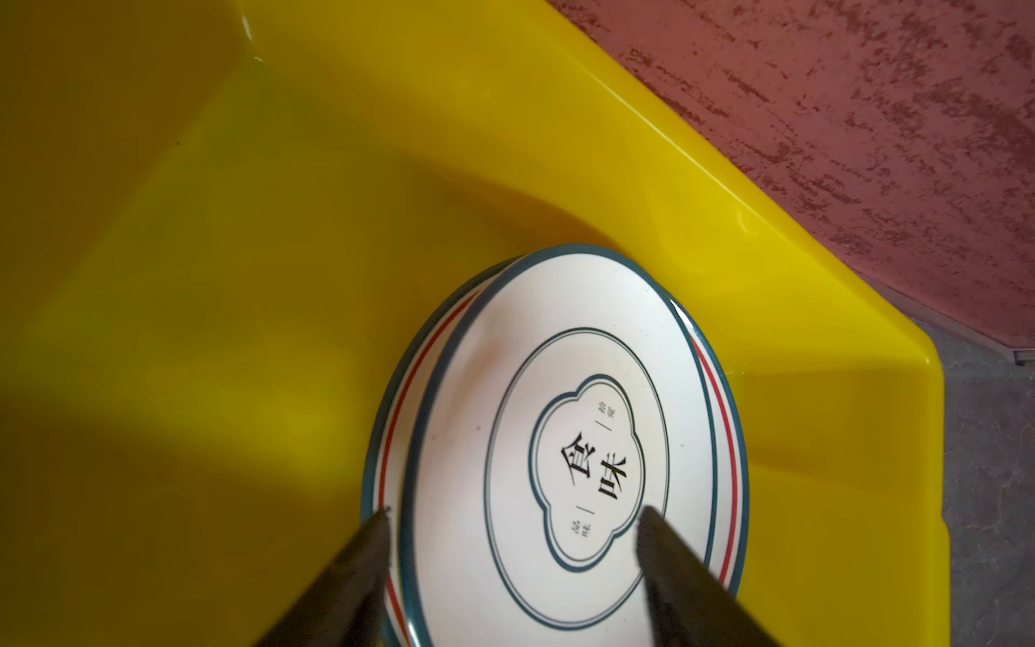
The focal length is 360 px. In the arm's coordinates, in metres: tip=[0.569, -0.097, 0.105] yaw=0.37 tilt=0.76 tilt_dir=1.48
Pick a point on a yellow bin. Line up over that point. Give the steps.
Yellow bin: pixel (268, 235)
Spot straight below the gripper: (468, 496)
Gap right in the image ~ -0.078 m
Gap up in the image ~ 0.097 m
Image right, in the arm's axes = (cos(yaw), sin(yaw)) = (cos(0.37), sin(0.37)) = (0.932, 0.362)
Image up, in the arm's axes = (-sin(yaw), cos(yaw)) = (-0.362, 0.932)
Move = gap right * image right + gap up * image up = -0.078 * (0.932, 0.362) + 0.097 * (-0.362, 0.932) = (-0.108, 0.062) m
Target = tip + move = (0.569, -0.097) + (-0.108, 0.062) = (0.461, -0.035) m
Length of the move = sqrt((-0.108)**2 + 0.062**2) = 0.125 m
Lined up before the move (within 0.02 m)? 0.125 >= 0.02, so no
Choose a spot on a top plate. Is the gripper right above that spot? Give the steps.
Top plate: pixel (476, 426)
Spot straight below the gripper: (468, 496)
Gap right in the image ~ 0.001 m
Gap up in the image ~ 0.023 m
Image right, in the arm's axes = (cos(yaw), sin(yaw)) = (cos(0.37), sin(0.37)) = (0.932, 0.362)
Image up, in the arm's axes = (-sin(yaw), cos(yaw)) = (-0.362, 0.932)
Move = gap right * image right + gap up * image up = 0.001 * (0.932, 0.362) + 0.023 * (-0.362, 0.932) = (-0.007, 0.022) m
Target = tip + move = (0.569, -0.097) + (-0.007, 0.022) = (0.562, -0.075) m
Length of the move = sqrt((-0.007)**2 + 0.022**2) = 0.023 m
Lined up (within 0.02 m)? 0.023 >= 0.02, so no
